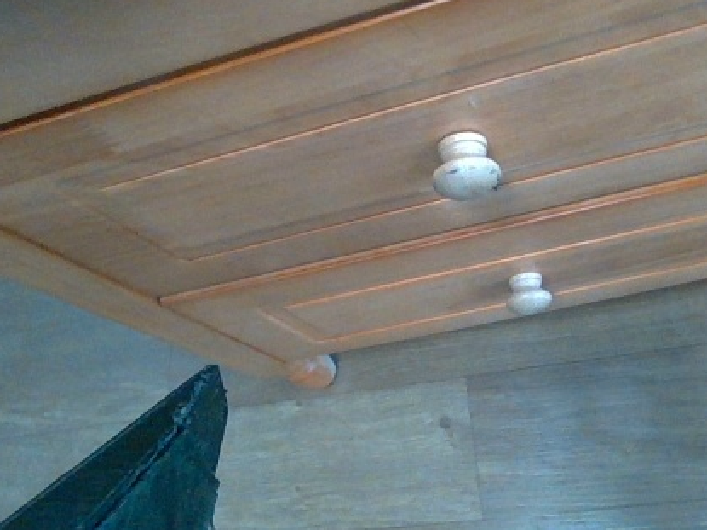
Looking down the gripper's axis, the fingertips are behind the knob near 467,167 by 0.14 m.
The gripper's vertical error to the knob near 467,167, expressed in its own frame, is 0.03 m down.
